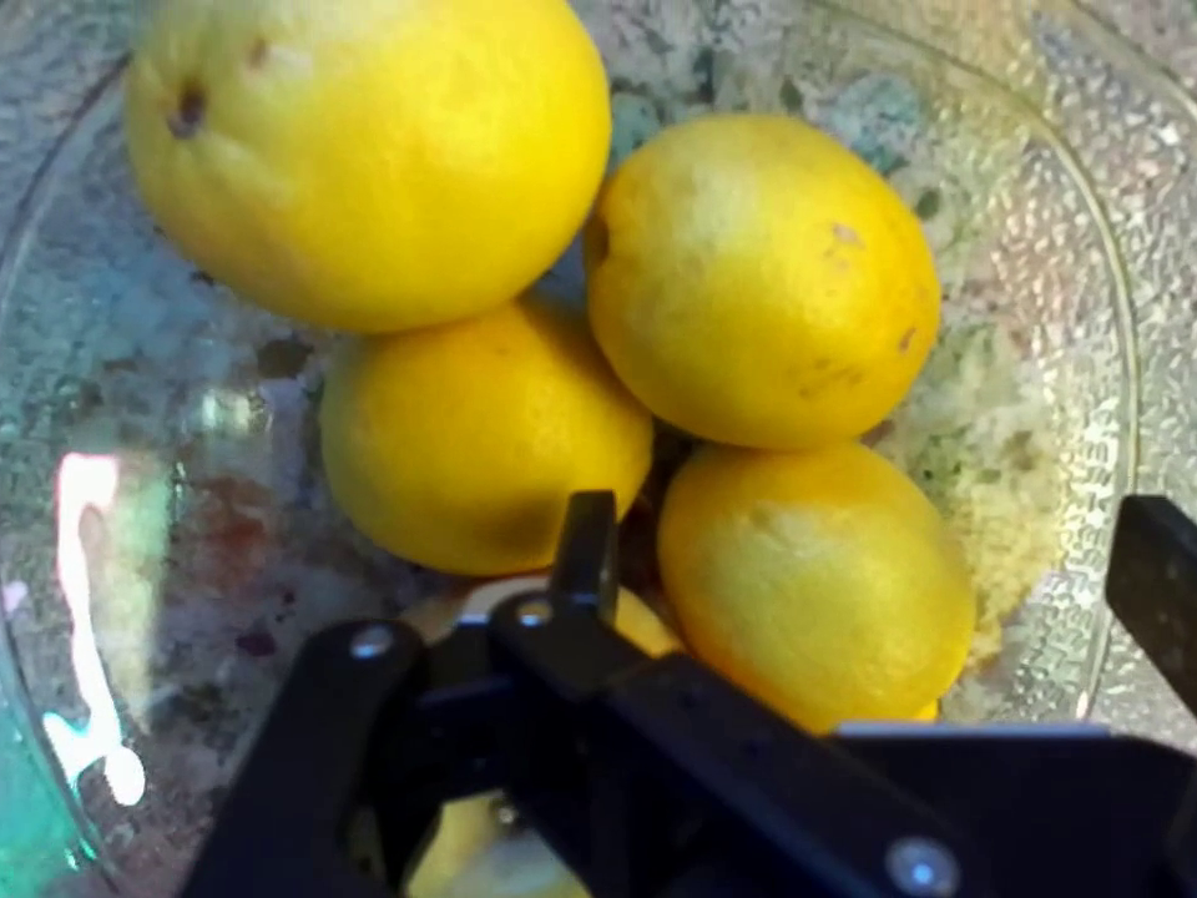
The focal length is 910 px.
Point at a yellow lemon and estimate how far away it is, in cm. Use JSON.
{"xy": [761, 270], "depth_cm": 14.3}
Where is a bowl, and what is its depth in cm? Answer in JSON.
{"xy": [1187, 172], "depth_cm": 16.2}
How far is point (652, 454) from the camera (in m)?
0.204
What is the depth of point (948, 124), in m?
0.191
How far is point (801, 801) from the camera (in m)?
0.075
